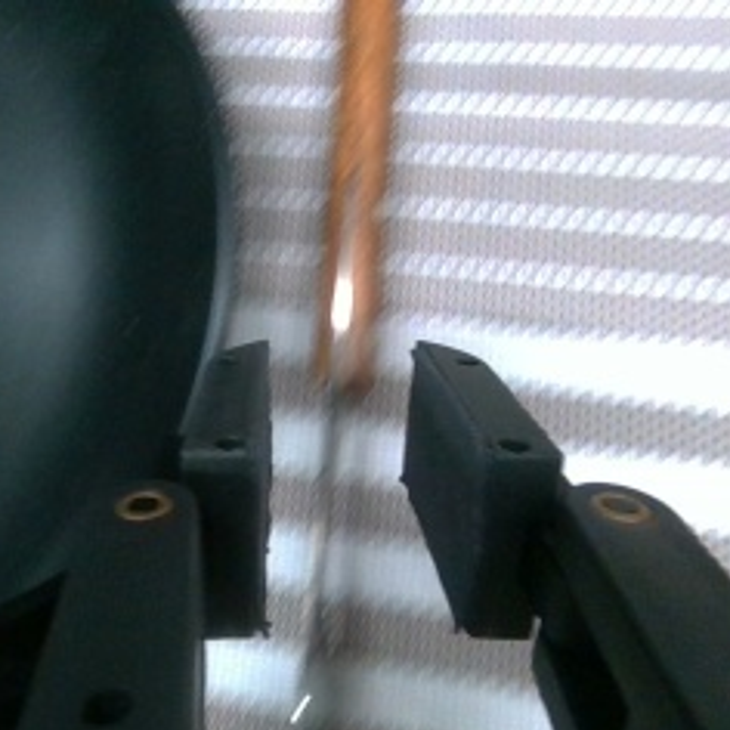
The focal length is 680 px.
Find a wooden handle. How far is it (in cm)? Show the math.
Location: (351, 264)
Endpoints: (331, 193), (380, 197)
Apparent size = sqrt((380 - 331)**2 + (197 - 193)**2) = 49 px
Physical size ~ 1.1 cm
Distance from the camera = focal length * physical size / apparent size = 680 * 1.1 / 49 = 15.3 cm
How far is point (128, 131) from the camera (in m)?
0.142
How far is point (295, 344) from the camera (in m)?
0.142
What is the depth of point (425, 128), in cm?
14.7
